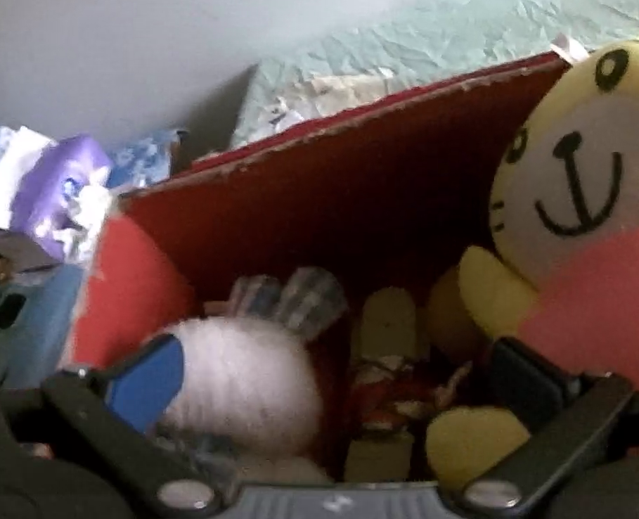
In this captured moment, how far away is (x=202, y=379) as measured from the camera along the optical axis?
8.06 inches

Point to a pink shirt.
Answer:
(628, 252)

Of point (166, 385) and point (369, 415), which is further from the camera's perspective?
point (369, 415)

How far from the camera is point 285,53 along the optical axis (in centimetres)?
61.0

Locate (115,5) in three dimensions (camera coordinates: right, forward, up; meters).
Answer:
(-0.261, 0.569, 0.314)

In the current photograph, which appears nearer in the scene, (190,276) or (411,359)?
(411,359)

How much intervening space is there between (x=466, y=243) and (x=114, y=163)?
49.4 centimetres

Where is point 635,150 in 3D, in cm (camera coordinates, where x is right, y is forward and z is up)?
(10.0, 14.2, 3.3)

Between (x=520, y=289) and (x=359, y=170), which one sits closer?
(x=520, y=289)

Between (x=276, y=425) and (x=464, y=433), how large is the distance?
0.09 metres

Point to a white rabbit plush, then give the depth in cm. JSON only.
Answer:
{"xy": [242, 380], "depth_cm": 20.8}

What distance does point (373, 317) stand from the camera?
0.28 metres

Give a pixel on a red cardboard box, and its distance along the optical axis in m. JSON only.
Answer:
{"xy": [326, 182], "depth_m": 0.258}

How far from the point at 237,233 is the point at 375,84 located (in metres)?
0.27

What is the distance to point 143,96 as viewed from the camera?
67.5 centimetres

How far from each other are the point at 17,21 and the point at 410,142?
2.056 ft

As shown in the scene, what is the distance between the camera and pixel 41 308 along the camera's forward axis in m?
0.45

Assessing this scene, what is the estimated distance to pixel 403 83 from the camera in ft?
1.51

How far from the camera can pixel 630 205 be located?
14.2cm

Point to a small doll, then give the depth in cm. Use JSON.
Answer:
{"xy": [389, 352], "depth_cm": 26.1}

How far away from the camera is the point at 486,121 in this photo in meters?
0.23
